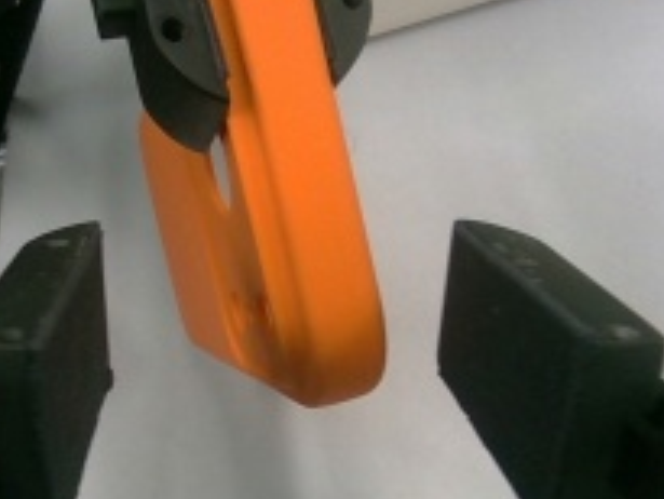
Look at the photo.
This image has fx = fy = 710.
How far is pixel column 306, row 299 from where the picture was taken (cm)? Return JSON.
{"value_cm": 9.4}
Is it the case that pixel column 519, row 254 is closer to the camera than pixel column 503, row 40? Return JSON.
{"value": true}
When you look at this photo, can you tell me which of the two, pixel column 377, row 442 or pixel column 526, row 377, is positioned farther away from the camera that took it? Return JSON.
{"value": "pixel column 377, row 442"}
